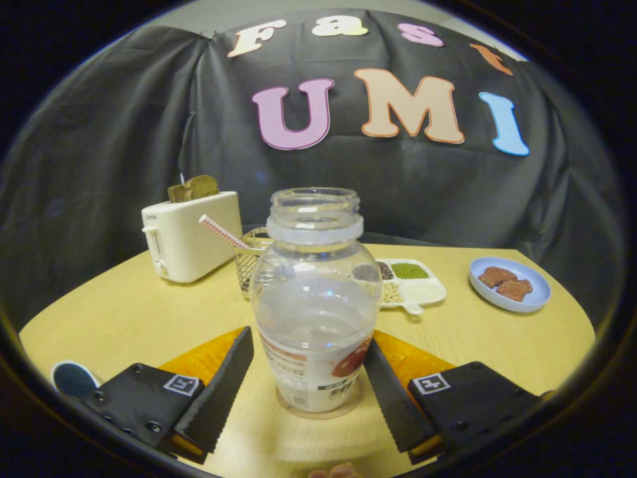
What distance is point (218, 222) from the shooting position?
0.405 meters

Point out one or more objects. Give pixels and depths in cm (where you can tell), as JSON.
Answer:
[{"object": "wooden table", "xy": [135, 312], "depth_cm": 24.7}, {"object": "wire holder", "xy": [251, 260]}, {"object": "white toaster", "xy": [188, 243], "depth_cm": 33.1}, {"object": "blue plate", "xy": [535, 300]}, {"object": "clear plastic bottle", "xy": [314, 299]}]

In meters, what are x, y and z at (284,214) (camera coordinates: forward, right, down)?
(0.085, -0.013, -0.011)

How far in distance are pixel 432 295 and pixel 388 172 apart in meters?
0.446

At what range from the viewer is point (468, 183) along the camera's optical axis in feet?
1.688

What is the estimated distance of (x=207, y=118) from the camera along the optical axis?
68.0 cm

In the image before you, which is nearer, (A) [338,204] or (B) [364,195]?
(A) [338,204]

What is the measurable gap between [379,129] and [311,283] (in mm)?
638

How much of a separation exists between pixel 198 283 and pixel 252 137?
2.000 ft

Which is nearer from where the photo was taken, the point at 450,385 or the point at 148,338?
the point at 450,385

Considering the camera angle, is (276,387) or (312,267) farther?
(276,387)

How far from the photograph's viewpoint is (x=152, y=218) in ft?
0.996

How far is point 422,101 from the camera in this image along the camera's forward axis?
0.479 metres

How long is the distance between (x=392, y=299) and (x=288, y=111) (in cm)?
70.9

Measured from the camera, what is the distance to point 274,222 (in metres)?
0.088

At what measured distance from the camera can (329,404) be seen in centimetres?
11.5

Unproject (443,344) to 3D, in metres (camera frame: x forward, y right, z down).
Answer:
(0.192, 0.146, 0.138)

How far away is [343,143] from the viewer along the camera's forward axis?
0.600 m
